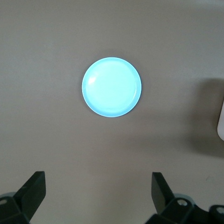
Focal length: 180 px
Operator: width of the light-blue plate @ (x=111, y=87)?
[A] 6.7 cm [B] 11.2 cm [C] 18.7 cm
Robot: [C]
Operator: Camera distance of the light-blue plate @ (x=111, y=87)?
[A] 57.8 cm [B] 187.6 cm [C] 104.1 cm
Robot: [A]
